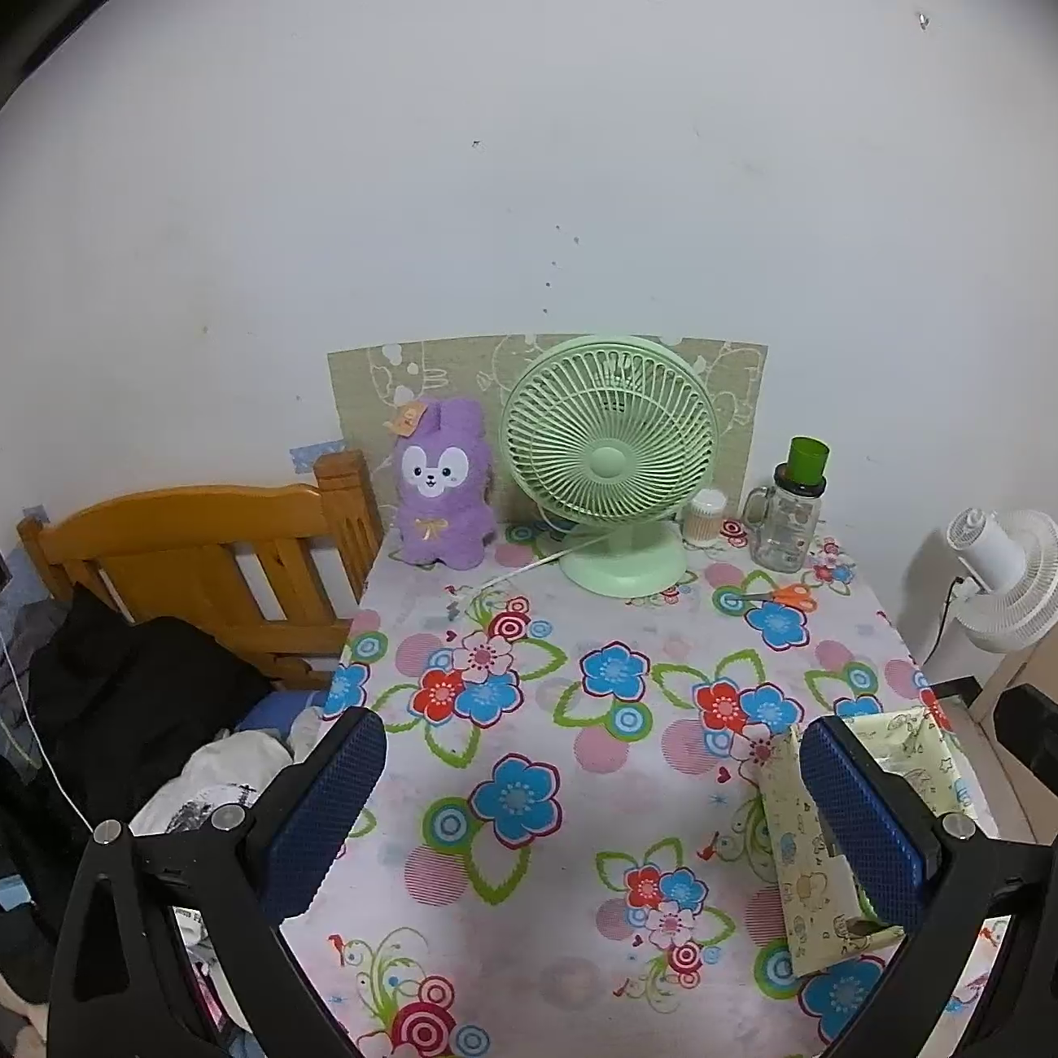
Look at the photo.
For the green desk fan near (609, 424) to end up where the white fan near (1016, 556) is, the camera-frame move is 75.2 cm right, 11.0 cm down and 21.3 cm forward.
The horizontal direction the green desk fan near (609, 424) must move in the image to reach the green patterned box near (826, 909) is right.
Pushing the white fan near (1016, 556) to the green patterned box near (826, 909) moves it, in depth from the camera, closer
Looking at the image, the green patterned box near (826, 909) is positioned relative to the white fan near (1016, 556) in this vertical direction: down.
